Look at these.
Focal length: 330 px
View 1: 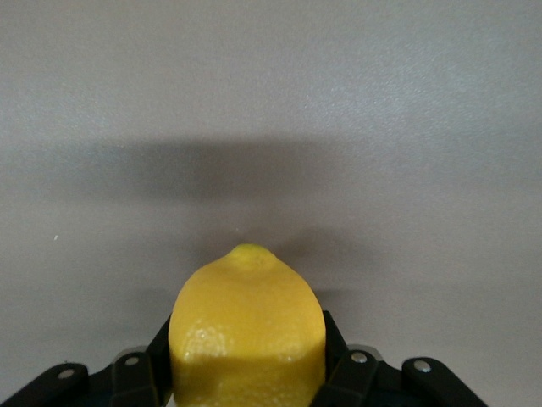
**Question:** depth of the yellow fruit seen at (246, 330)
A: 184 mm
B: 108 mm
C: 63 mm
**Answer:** B

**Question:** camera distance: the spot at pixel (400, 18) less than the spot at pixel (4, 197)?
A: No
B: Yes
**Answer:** B

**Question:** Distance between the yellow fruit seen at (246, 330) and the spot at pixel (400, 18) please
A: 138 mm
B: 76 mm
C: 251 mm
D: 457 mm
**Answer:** A

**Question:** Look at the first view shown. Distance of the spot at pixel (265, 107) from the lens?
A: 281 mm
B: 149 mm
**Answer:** B

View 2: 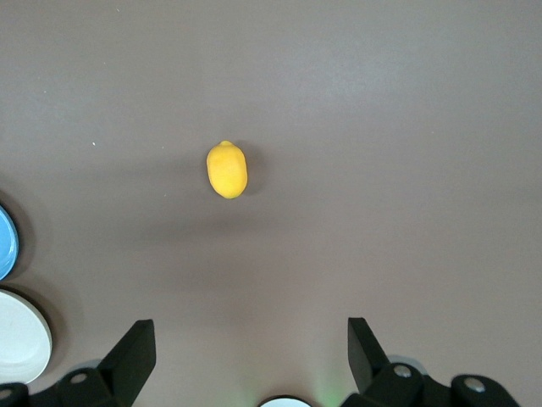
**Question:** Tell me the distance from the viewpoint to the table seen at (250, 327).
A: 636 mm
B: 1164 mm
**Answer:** A

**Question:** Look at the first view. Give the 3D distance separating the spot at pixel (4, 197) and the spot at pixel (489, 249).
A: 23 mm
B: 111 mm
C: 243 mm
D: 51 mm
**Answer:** C

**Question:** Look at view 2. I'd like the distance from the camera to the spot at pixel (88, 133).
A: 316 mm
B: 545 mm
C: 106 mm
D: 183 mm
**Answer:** B

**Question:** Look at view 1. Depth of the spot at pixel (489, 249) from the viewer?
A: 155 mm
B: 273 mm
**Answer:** A

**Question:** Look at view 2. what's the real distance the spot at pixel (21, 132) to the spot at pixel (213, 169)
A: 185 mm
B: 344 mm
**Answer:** B

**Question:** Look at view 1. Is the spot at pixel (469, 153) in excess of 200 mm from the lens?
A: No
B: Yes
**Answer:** A

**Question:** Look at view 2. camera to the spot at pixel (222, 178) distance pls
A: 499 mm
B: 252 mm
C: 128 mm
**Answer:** A

